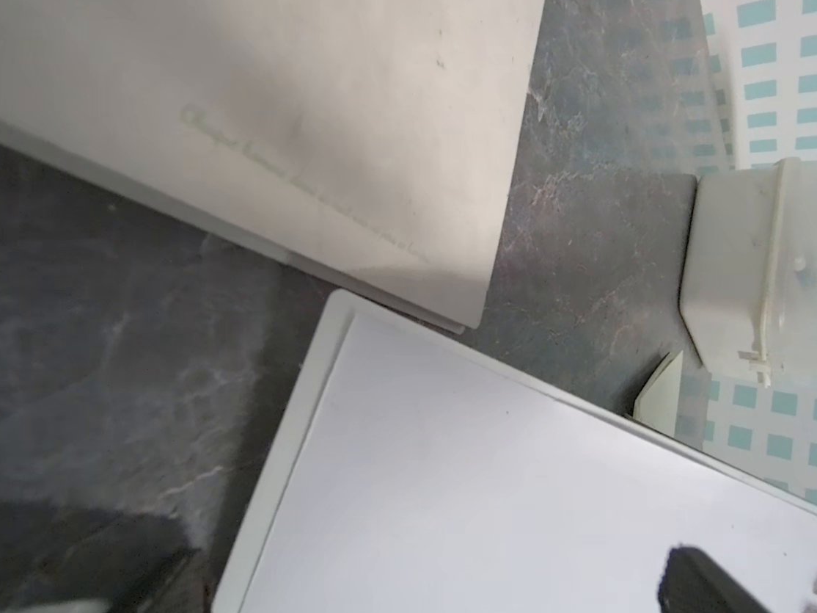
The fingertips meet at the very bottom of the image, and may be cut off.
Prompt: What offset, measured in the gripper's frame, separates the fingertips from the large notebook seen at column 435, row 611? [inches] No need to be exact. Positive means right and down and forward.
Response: 0, 2, 1

